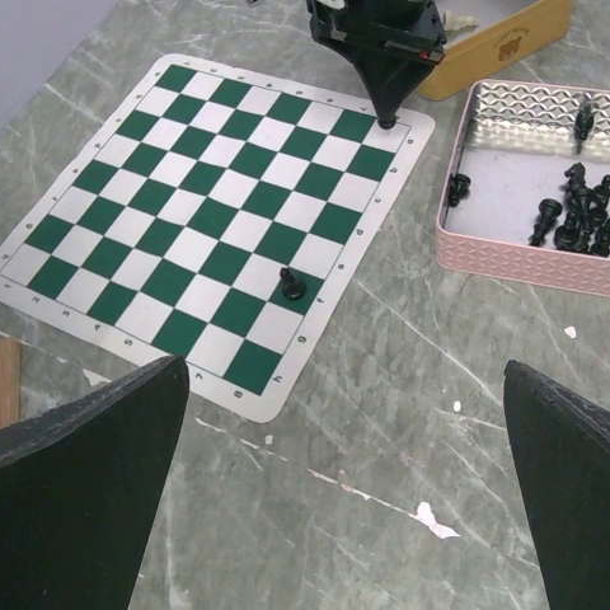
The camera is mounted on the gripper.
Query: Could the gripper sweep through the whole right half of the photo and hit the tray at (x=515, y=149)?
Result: yes
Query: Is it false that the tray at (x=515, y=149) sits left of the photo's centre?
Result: yes
